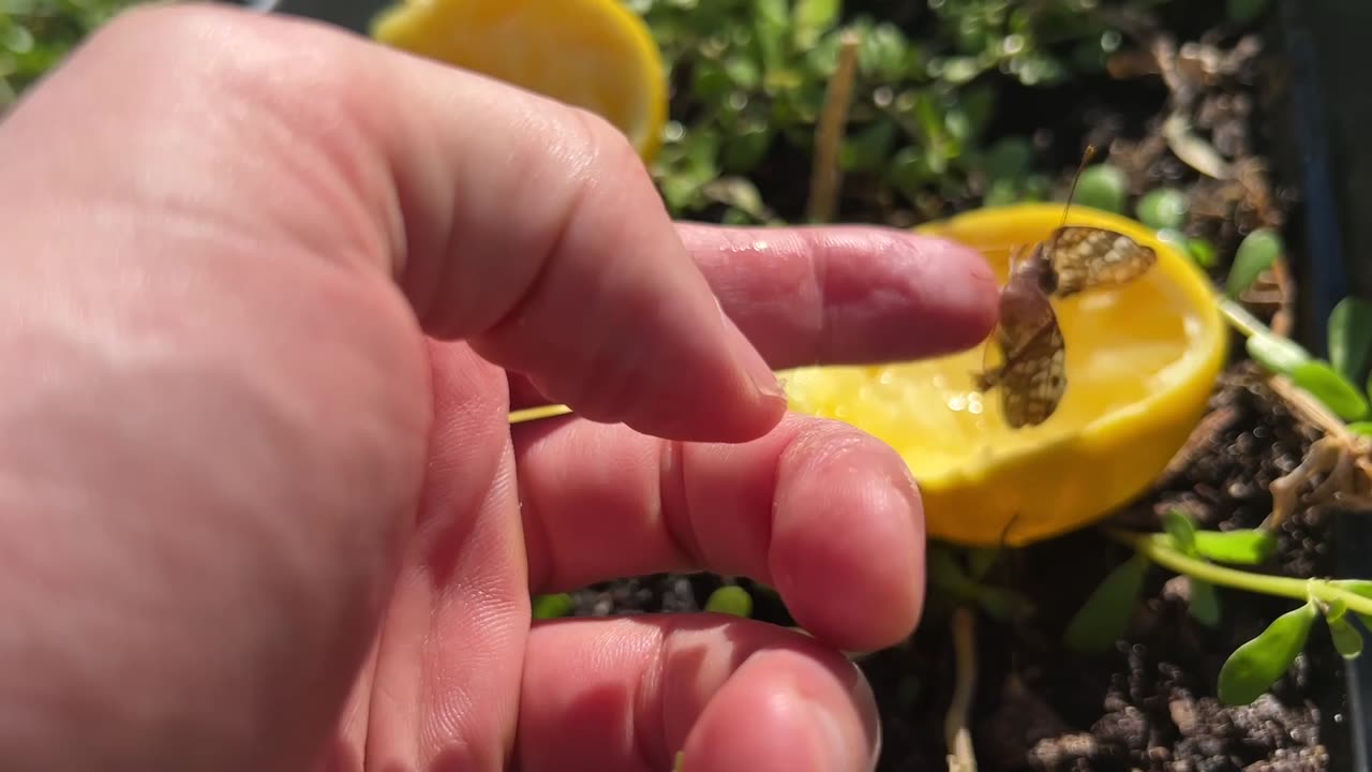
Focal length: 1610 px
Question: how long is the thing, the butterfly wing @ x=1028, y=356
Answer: 2.2 cm

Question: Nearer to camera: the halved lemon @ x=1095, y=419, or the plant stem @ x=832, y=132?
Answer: the halved lemon

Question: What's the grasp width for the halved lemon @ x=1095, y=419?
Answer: 6.5 cm

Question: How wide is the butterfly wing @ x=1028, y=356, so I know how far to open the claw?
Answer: 1.3 cm

